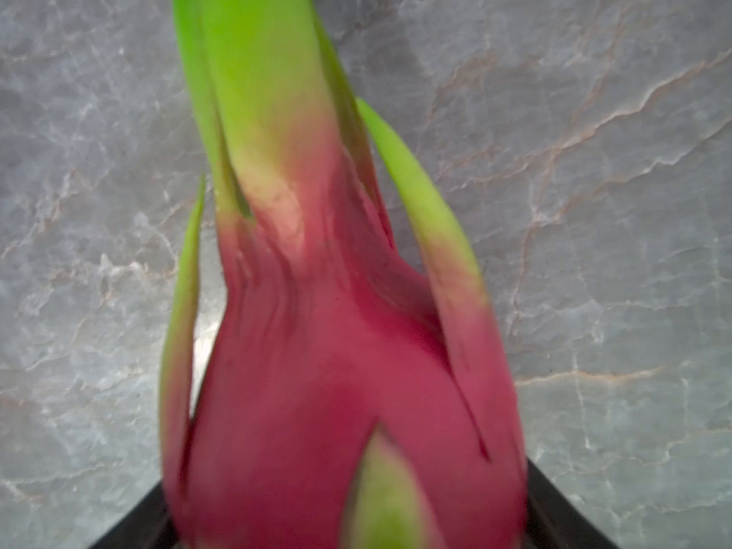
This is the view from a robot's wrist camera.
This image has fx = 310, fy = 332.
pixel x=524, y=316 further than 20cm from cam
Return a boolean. false
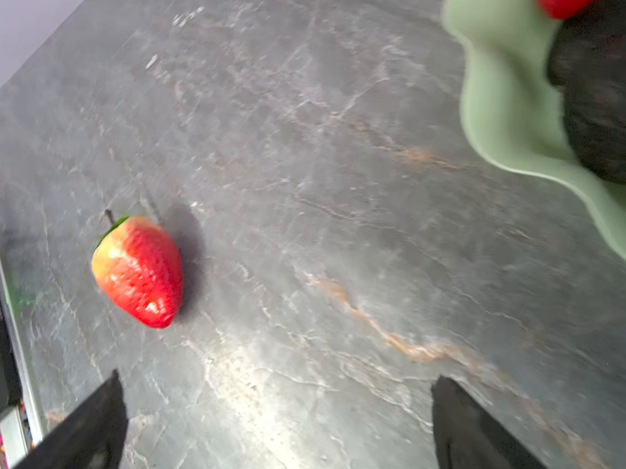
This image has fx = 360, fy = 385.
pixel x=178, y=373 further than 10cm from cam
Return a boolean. true
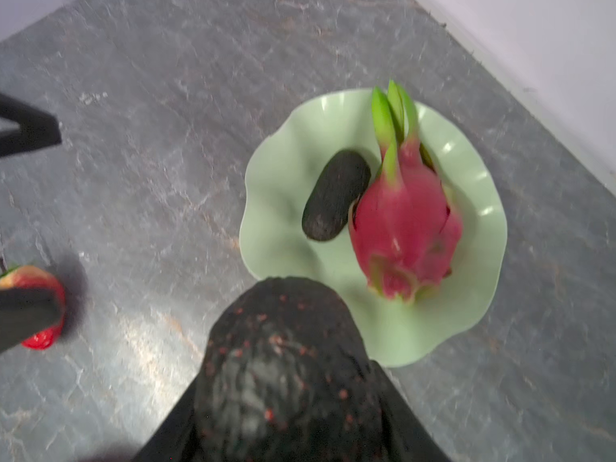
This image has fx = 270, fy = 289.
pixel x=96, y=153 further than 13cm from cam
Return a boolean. true
